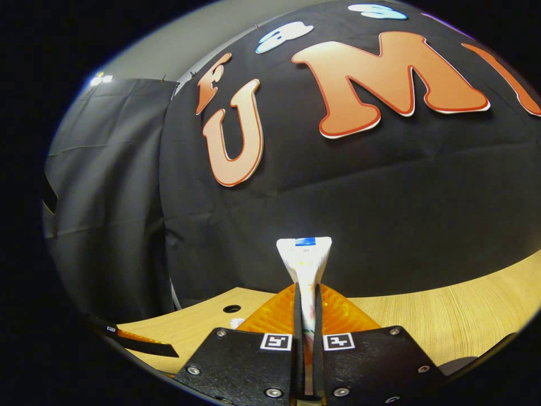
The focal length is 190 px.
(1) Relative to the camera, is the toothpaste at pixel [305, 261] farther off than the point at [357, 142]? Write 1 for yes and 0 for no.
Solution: 0
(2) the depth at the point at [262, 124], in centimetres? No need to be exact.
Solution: 44 centimetres
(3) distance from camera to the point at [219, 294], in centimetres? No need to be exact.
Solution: 55 centimetres
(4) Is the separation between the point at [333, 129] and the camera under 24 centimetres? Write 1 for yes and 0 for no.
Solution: 0
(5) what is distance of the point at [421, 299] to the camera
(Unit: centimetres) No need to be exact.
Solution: 22 centimetres
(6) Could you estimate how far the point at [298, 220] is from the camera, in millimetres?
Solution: 416 millimetres
